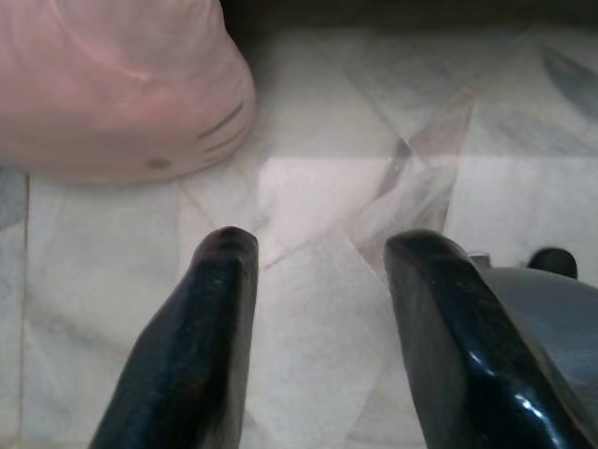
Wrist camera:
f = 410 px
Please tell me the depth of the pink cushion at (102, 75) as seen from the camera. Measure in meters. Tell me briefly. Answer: Approximately 0.377m.
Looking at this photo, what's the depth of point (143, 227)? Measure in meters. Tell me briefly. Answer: Around 0.655m.
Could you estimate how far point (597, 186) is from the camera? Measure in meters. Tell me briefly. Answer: 0.630m from the camera.
